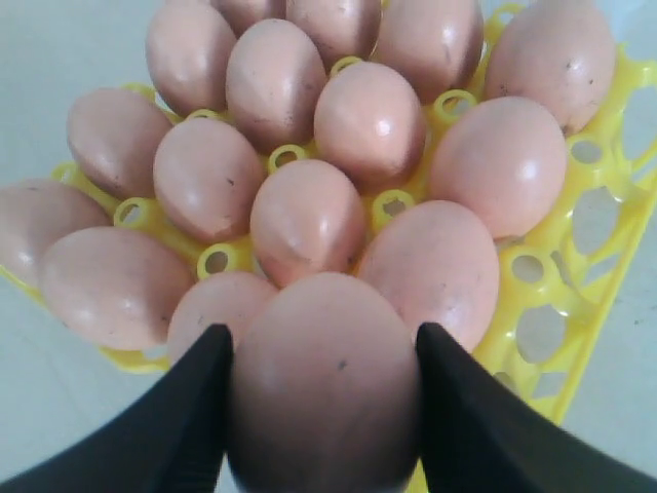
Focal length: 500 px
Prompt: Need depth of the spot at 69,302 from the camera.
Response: 18.6 centimetres

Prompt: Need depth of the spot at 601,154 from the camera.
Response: 20.1 centimetres

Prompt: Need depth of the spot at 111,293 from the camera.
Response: 18.7 centimetres

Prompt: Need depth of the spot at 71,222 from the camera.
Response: 21.7 centimetres

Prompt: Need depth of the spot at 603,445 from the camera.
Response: 19.7 centimetres

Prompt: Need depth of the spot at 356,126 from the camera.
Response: 18.9 centimetres

